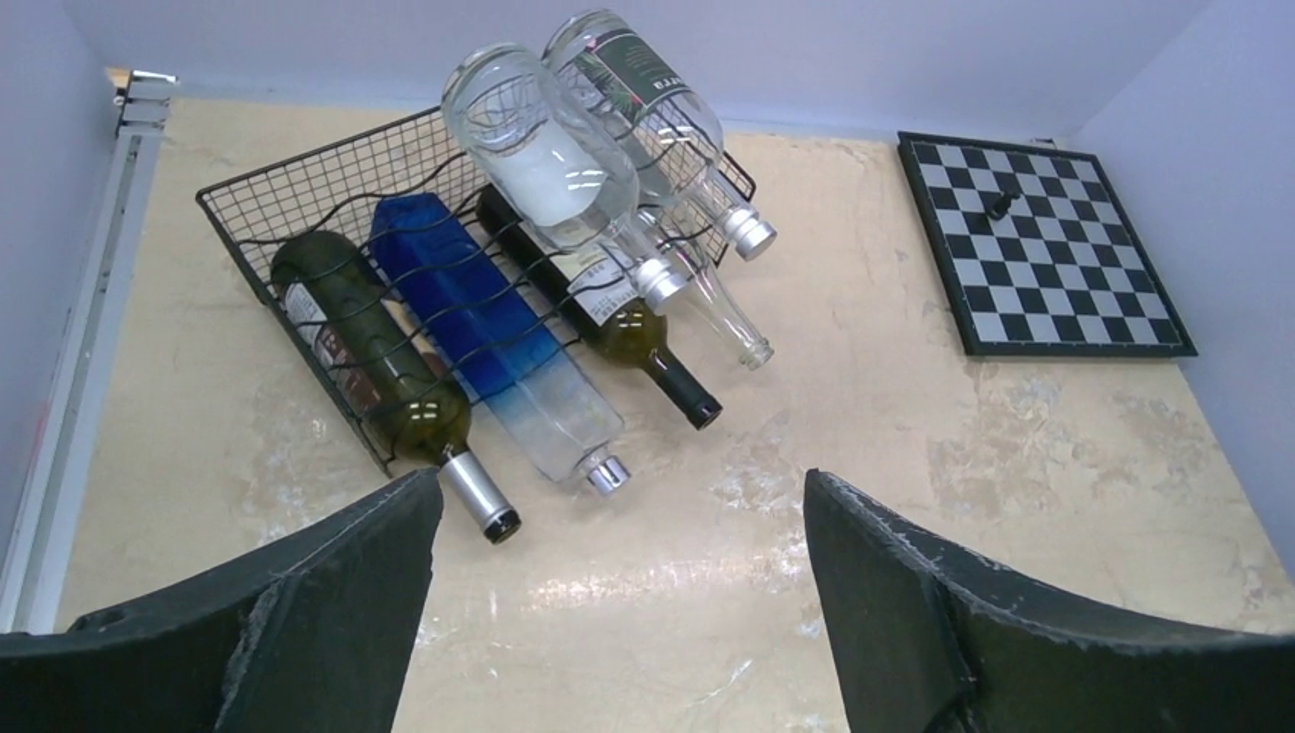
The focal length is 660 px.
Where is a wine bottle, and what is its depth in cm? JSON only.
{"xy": [626, 87], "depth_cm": 50.4}
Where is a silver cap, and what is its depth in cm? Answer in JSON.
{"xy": [608, 474], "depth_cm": 50.5}
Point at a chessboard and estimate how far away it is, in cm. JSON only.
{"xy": [1054, 289], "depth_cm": 77.0}
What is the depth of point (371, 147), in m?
0.665
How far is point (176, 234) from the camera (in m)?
0.579
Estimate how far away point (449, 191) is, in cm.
66.0
